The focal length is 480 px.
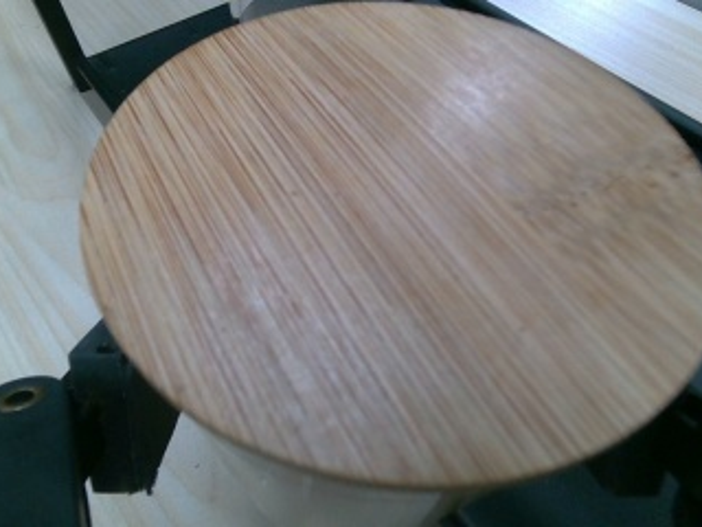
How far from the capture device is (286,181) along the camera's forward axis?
0.069 m

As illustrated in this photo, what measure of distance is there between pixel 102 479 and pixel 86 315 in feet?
0.348

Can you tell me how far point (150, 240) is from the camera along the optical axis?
0.063 m

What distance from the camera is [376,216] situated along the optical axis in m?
0.067

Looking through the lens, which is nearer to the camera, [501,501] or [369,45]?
[369,45]

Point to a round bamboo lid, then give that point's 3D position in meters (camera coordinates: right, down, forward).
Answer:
(406, 240), at (0.007, -0.003, 0.065)

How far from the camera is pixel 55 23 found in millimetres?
200

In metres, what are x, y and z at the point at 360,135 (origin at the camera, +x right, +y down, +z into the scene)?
(0.001, -0.020, 0.075)

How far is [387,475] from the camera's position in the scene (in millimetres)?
50

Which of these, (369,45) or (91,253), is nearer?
(91,253)

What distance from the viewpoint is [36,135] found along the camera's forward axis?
20.9 centimetres

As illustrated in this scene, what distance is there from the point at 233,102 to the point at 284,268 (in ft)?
0.109

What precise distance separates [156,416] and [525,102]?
0.268ft

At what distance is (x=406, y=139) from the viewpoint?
7.5cm

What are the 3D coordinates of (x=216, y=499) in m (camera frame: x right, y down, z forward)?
(-0.040, 0.069, 0.136)

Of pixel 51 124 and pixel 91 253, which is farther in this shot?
pixel 51 124

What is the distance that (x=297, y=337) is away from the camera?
57 mm

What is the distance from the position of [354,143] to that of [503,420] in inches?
1.73
